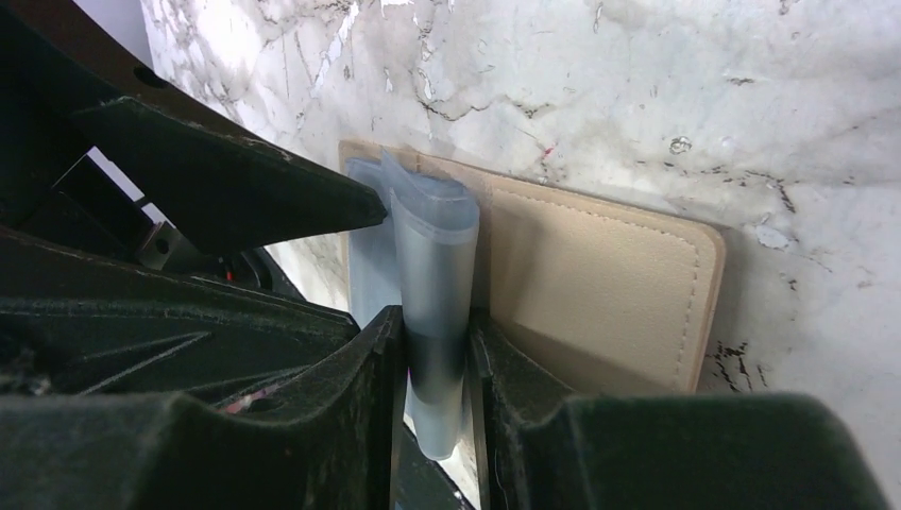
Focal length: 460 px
### Which way to the tan card holder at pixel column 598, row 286 from the tool tip, left or right?
right

### How far into the scene is the tan card holder, counting from the camera?
107 mm

